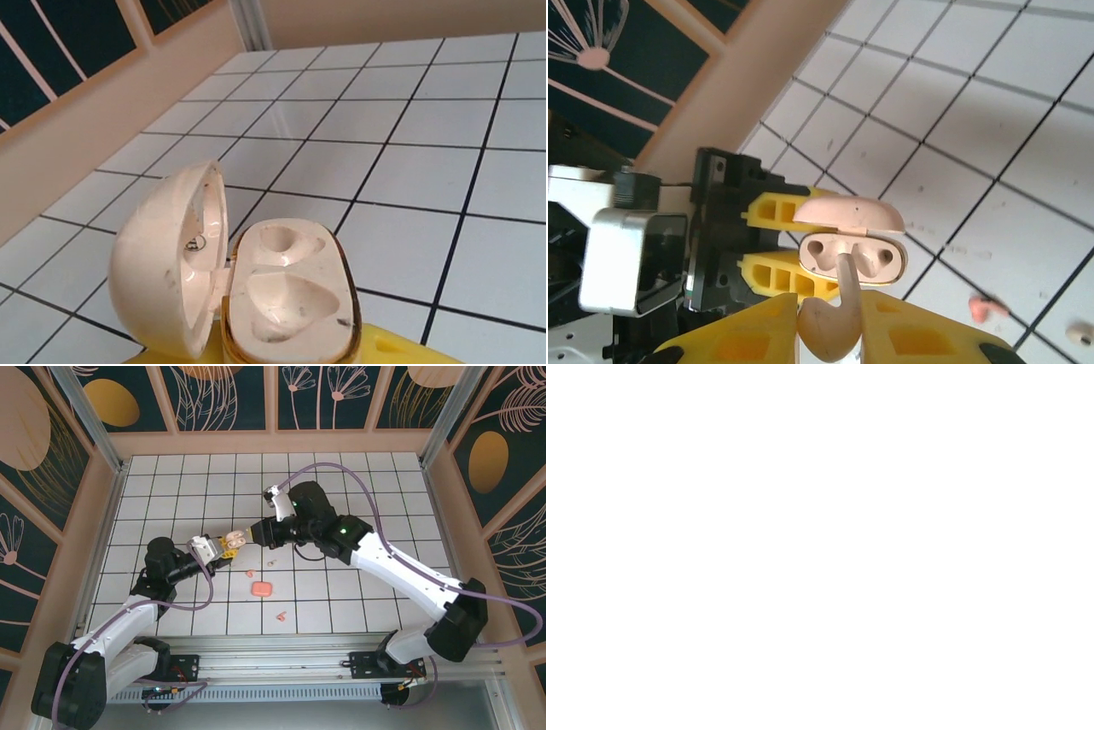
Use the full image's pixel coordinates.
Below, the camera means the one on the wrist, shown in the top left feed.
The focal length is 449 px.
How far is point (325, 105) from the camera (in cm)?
60.7
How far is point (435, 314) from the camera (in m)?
0.309
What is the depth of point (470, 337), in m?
0.289
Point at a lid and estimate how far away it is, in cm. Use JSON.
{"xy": [174, 259], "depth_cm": 6.0}
